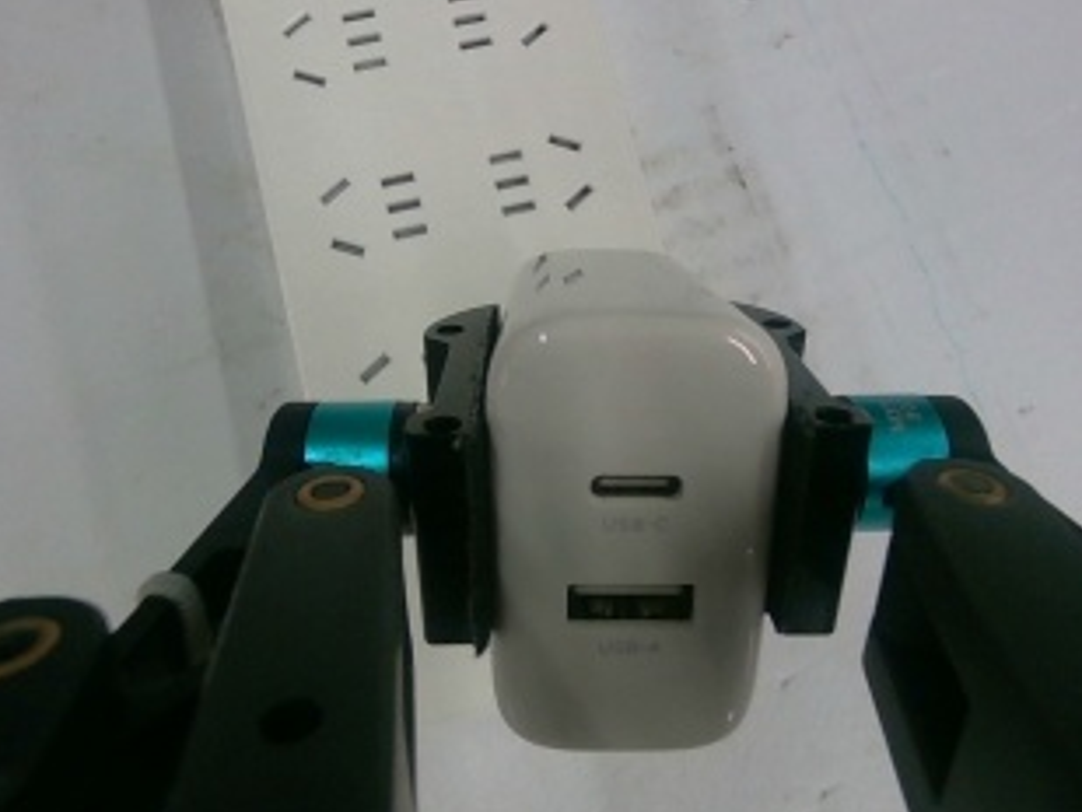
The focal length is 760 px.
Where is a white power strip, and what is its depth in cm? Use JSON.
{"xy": [439, 124], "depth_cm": 17.6}
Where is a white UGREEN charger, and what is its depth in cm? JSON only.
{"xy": [635, 397], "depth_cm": 8.1}
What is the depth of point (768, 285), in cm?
20.7
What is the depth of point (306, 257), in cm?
17.0
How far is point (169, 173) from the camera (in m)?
0.200
